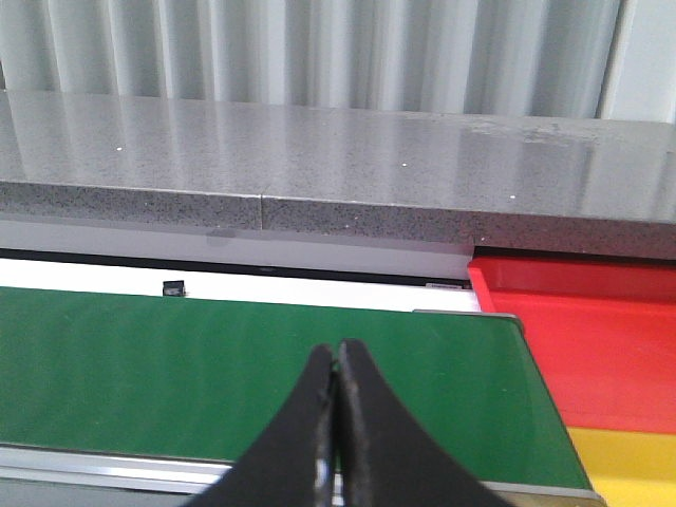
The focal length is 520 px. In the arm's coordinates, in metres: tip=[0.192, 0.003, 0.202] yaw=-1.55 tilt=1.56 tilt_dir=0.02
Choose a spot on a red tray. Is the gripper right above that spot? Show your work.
Red tray: at (592, 338)
Going straight down, the gripper lands: below the picture
Gap right in the picture ~ 0.233 m
Gap up in the picture ~ 0.325 m
Picture right, in the arm's axes = (cos(yaw), sin(yaw)) = (cos(-1.55), sin(-1.55)) = (0.021, -1.000)
Picture up, in the arm's axes = (-sin(yaw), cos(yaw)) = (1.000, 0.021)
Move = gap right * picture right + gap up * picture up = 0.233 * (0.021, -1.000) + 0.325 * (1.000, 0.021) = (0.330, -0.226) m
Goal = tip + move = (0.192, 0.003) + (0.330, -0.226) = (0.522, -0.223) m
Distance to move = sqrt(0.330**2 + (-0.226)**2) = 0.400 m
Lined up (within 0.02 m)? 0.400 >= 0.02, so no
